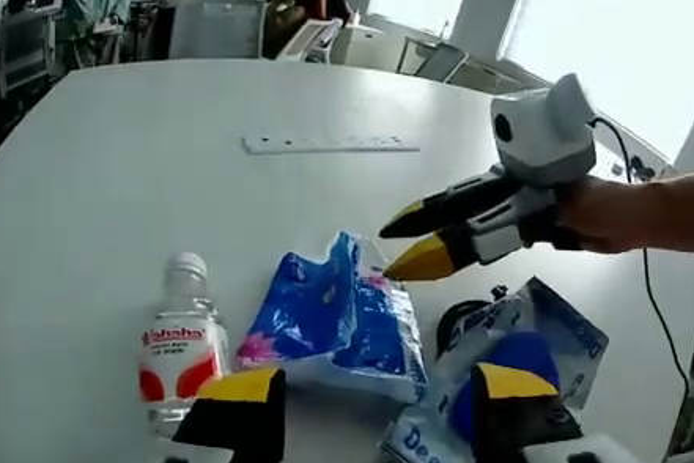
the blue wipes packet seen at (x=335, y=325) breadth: 10.9cm
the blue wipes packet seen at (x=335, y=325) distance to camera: 18.9cm
